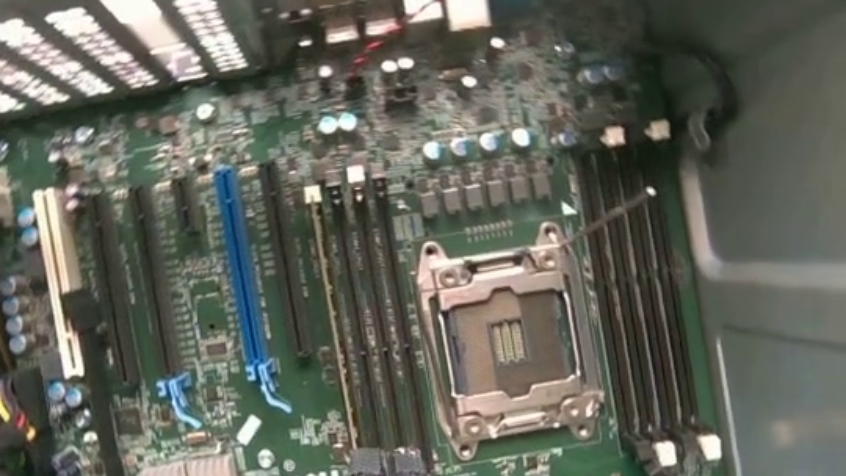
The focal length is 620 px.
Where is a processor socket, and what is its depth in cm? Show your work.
Location: (513, 367)
Opposite edges: (493, 253), (524, 432)
Span in pixels = √((524 − 493)² + (432 − 253)²) = 182 px
Physical span ≈ 8.4 cm
Depth = focal length × physical span / span in pixels = 620 × 8.4 / 182 = 28.6 cm
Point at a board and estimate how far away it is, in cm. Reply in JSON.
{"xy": [533, 85], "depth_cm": 28.8}
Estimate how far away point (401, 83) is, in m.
0.289
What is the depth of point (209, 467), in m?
0.283
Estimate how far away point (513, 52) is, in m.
0.288
